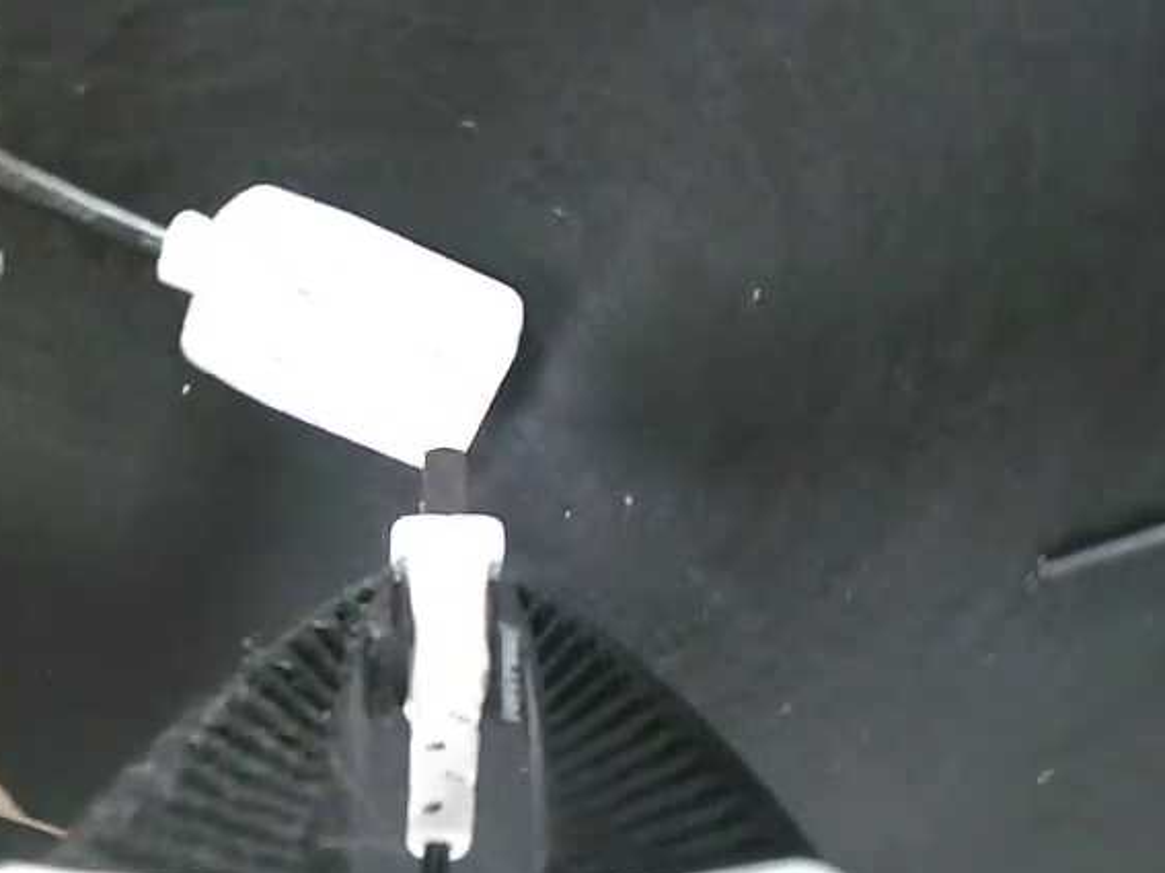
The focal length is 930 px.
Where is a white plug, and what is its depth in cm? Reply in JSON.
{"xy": [331, 319], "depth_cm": 14.2}
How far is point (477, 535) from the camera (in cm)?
12.7
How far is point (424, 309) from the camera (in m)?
0.14
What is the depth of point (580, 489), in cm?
17.7
